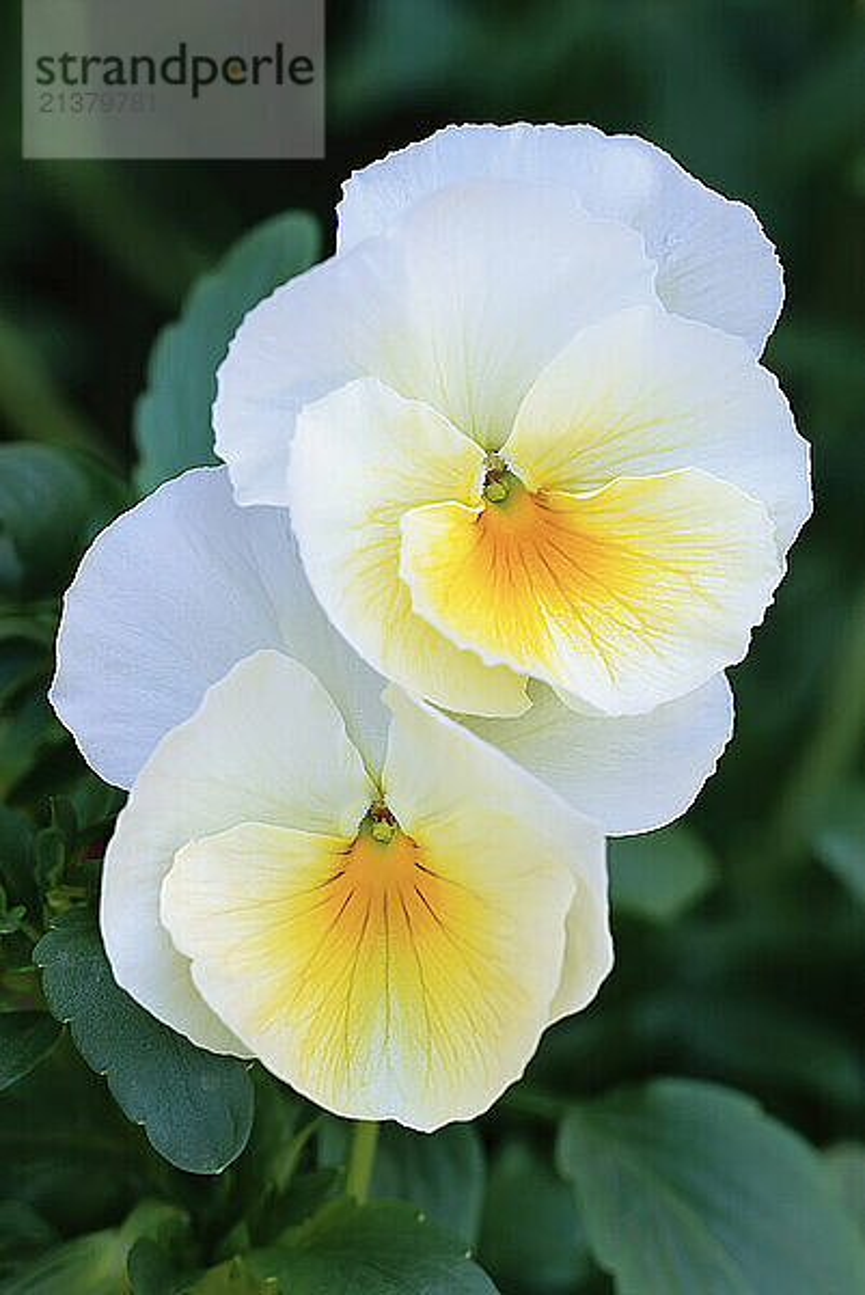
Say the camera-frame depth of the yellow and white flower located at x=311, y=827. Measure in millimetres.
Estimated at 271 mm.
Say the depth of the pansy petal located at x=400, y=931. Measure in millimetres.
Estimated at 269 mm.
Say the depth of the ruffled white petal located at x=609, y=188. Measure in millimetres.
Estimated at 275 mm.
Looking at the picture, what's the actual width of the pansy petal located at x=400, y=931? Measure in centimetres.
About 4.1 cm, judging by the image.
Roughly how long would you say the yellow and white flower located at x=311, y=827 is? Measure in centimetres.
It's 6.4 cm long.
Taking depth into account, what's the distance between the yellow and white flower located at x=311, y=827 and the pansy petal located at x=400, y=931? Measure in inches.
It's about 0.5 in.
